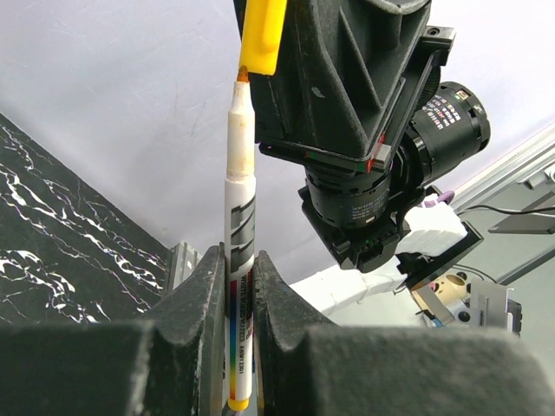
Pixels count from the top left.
1. Depth-wise, the point at (249,368) or the point at (279,217): which comes first?
A: the point at (249,368)
B: the point at (279,217)
A: the point at (249,368)
2. Depth-wise, the point at (545,264) or the point at (303,312): which comes first?
A: the point at (545,264)
B: the point at (303,312)
B: the point at (303,312)
3. Depth-wise, the point at (447,265) or the point at (218,211): which comes first?
A: the point at (218,211)
B: the point at (447,265)
B: the point at (447,265)
4. Along the viewing direction, how far away is the point at (451,124)?
A: 357 millimetres
B: 252 millimetres
B: 252 millimetres
